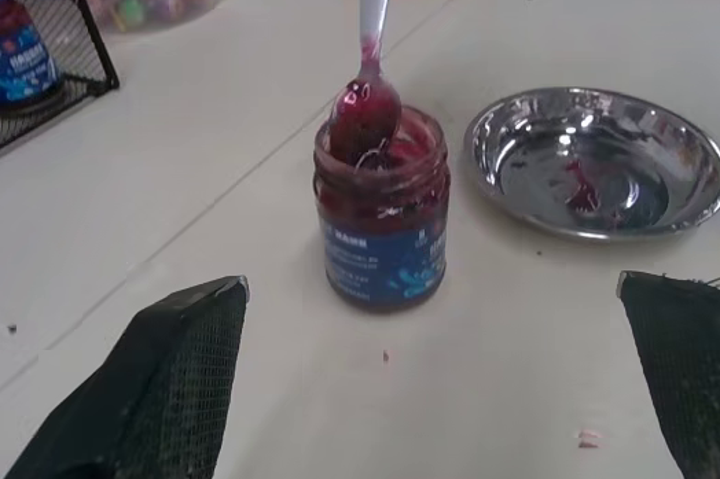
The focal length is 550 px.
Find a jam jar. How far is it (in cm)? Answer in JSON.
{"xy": [382, 212], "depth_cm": 21.6}
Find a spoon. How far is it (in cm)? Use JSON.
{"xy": [367, 110], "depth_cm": 20.3}
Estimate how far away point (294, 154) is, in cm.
34.6
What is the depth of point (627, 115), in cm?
33.2
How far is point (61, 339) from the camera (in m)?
0.246
